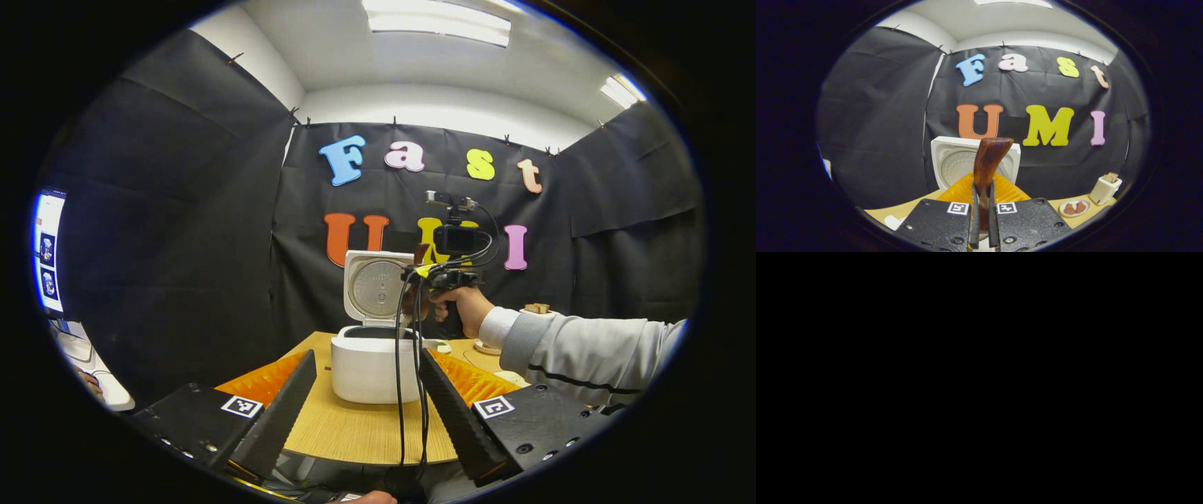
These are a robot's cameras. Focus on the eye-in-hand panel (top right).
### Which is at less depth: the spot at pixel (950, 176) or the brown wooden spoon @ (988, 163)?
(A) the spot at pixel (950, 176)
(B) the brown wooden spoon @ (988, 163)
(B)

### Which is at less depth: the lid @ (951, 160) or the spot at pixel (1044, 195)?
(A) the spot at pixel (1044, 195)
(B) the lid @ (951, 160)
(B)

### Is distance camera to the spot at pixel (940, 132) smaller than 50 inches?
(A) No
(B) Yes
(B)

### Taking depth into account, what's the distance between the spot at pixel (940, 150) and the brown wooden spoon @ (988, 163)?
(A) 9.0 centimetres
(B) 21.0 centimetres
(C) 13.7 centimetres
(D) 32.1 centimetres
(B)

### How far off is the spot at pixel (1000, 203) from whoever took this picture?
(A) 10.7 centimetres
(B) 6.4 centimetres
(B)

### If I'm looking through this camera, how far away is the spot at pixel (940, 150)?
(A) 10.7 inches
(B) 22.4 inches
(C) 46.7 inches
(A)

